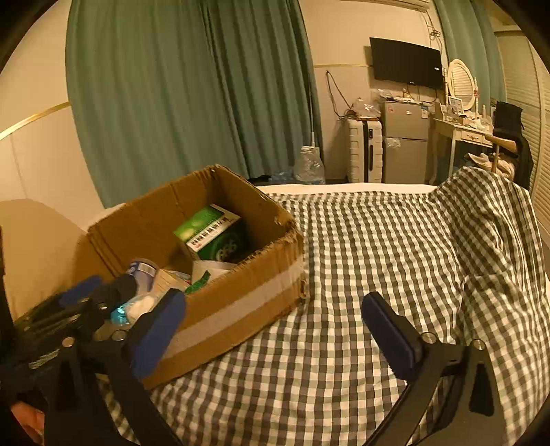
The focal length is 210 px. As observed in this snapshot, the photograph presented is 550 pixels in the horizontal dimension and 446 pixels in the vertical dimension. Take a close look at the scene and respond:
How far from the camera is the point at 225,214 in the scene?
333 millimetres

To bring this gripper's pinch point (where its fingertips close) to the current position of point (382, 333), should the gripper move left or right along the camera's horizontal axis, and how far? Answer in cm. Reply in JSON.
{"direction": "right", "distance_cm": 4.9}

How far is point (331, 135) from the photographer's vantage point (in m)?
1.85

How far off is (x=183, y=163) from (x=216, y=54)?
4.272 feet

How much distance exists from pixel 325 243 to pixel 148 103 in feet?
4.31

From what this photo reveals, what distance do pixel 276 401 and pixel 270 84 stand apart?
7.305 ft

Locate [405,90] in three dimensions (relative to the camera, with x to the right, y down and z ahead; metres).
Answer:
(1.194, -1.277, 1.352)

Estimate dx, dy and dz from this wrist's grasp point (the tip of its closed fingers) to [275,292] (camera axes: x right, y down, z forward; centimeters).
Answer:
(0.0, 2.9, 8.5)

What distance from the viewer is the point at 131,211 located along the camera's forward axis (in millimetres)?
288

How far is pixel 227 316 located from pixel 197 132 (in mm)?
1765

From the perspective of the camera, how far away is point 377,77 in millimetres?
1376

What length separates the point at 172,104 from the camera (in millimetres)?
1139

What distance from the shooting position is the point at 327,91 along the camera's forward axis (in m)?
1.62

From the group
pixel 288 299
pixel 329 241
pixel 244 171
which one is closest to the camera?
pixel 288 299

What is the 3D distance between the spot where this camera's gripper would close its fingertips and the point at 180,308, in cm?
5.9

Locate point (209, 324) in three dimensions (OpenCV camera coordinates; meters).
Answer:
(-0.059, 0.085, 0.172)

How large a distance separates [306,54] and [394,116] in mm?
975

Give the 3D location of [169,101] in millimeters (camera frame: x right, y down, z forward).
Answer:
(-715, -871, 1116)

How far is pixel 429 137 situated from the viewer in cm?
137.2

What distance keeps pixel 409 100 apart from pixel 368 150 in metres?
0.61

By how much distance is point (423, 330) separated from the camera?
20.5 cm

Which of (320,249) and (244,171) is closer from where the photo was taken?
(320,249)

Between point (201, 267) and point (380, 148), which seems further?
point (380, 148)

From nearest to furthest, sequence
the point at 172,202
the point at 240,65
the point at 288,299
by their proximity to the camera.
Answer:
the point at 288,299 < the point at 172,202 < the point at 240,65

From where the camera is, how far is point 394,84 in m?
1.37

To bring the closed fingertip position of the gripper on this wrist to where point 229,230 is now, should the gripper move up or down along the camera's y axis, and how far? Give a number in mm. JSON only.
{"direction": "up", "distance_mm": 36}

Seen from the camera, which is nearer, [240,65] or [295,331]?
[295,331]
